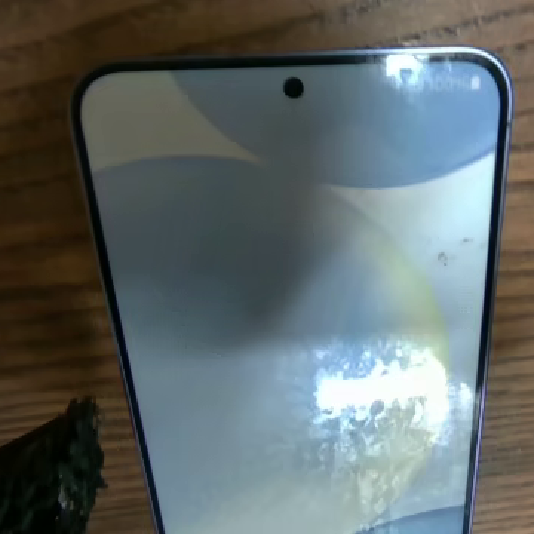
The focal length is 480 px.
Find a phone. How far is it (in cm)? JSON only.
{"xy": [292, 172], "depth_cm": 9.0}
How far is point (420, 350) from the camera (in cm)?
10.5
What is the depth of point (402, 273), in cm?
9.8
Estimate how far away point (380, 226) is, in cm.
9.4
